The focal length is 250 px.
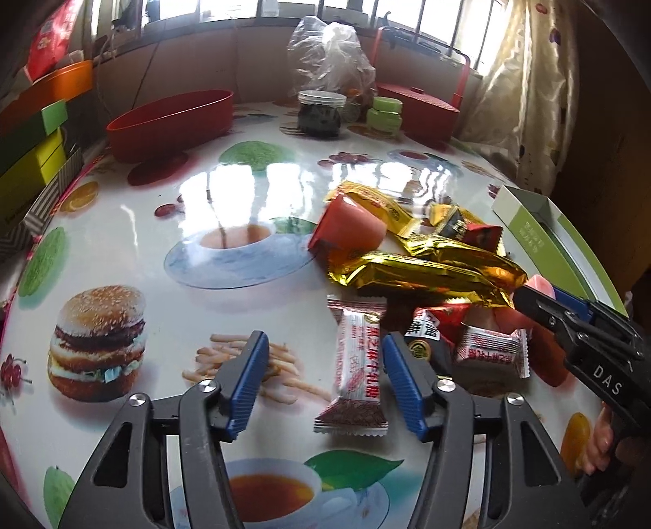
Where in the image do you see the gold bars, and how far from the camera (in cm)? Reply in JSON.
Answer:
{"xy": [427, 271], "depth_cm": 14.2}

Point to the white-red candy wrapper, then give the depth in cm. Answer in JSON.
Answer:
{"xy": [356, 366], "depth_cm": 10.6}

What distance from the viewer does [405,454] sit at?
9.5cm

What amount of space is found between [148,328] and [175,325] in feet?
0.063

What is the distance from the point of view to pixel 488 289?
0.141 metres

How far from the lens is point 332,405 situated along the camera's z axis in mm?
97

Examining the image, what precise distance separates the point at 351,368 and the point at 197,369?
0.254ft

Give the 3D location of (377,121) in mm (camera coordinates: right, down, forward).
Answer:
(89, -249, 351)

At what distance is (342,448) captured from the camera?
3.77 inches

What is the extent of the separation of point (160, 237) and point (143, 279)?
0.040 m

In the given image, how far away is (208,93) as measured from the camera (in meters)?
0.334

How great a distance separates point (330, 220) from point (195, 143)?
25.4cm

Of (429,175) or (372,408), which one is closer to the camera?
(372,408)

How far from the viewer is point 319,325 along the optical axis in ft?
0.448

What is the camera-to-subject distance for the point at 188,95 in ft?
1.089

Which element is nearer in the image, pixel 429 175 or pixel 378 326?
pixel 378 326

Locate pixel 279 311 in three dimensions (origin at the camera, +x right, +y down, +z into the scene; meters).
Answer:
(-0.024, 0.022, 0.139)

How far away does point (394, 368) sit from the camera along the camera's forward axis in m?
0.099

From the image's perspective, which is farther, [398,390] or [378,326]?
[378,326]
